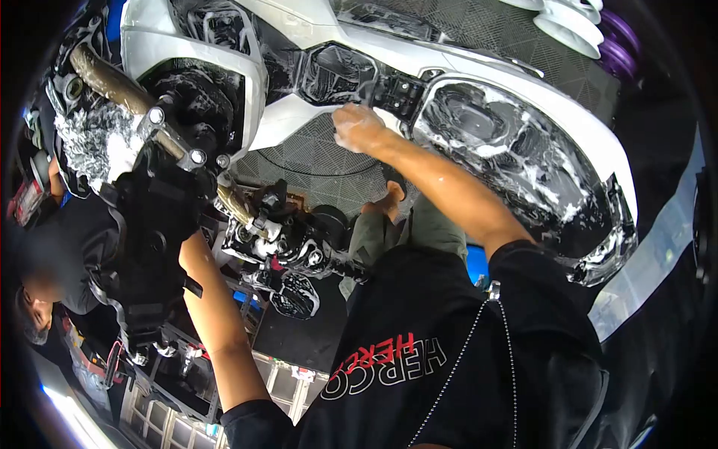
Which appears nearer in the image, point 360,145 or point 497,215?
point 497,215

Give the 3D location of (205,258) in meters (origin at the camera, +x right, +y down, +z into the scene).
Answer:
(-0.206, 0.045, 0.254)

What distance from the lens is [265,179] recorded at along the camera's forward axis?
159.1cm

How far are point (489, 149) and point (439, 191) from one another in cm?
46.2

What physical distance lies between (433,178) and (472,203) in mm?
73

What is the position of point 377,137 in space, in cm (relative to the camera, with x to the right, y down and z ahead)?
(3.0, -14.4, 36.3)

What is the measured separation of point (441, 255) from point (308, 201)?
4.169ft

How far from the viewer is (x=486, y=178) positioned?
2.127 feet

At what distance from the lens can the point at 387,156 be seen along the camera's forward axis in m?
0.36

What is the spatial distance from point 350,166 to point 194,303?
1.25 m

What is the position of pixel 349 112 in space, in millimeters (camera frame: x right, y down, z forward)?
(-18, -205, 384)

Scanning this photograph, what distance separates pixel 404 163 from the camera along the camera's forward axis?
0.35 meters

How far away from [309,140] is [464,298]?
1273 mm

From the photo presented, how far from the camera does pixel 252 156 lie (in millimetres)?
1444

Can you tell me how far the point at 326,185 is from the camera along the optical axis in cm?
153.0

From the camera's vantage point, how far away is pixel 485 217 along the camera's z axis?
0.30 meters

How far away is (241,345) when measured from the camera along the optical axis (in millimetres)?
286

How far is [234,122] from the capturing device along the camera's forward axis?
0.764 feet

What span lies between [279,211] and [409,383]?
0.24 meters
